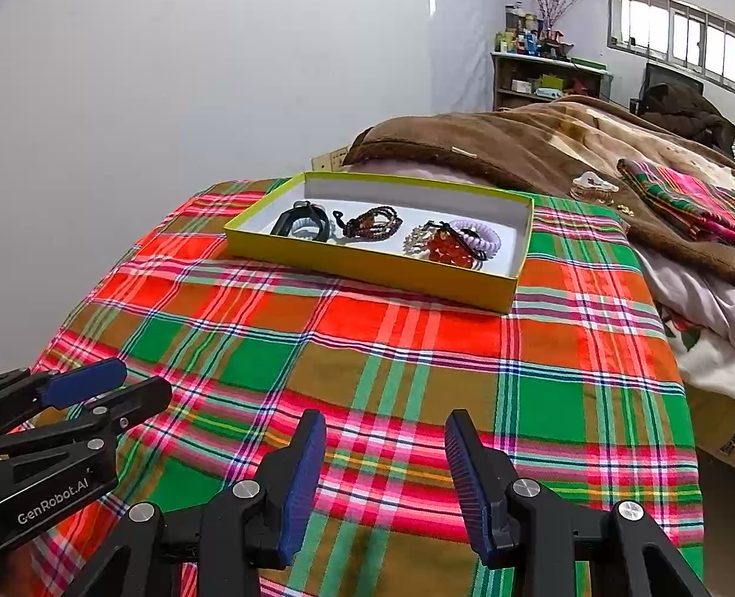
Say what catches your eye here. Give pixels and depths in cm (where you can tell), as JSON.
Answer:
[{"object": "pale lilac coil tie", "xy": [480, 236]}, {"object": "brown blanket", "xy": [532, 147], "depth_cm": 57.1}]

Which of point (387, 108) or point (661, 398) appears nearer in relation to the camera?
point (661, 398)

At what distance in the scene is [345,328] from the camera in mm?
254

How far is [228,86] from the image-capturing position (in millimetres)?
867

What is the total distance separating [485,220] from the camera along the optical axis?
1.178 feet

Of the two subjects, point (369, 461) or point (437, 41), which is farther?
point (437, 41)

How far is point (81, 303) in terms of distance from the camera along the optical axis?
0.33 meters

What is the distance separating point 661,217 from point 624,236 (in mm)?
281

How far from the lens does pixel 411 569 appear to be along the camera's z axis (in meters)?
0.13

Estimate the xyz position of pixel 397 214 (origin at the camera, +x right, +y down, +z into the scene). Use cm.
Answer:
(3.2, -9.1, 38.2)

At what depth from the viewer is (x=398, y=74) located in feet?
4.41

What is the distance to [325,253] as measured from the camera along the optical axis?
0.962ft

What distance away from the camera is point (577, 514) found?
6.3 centimetres

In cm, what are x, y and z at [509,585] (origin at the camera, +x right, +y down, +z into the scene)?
(6.3, 12.7, 11.4)

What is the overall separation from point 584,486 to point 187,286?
35.6cm

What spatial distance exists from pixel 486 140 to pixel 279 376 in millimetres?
513

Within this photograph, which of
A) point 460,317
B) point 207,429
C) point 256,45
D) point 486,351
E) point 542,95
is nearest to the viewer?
point 207,429

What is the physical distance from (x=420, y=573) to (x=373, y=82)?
1.52 metres
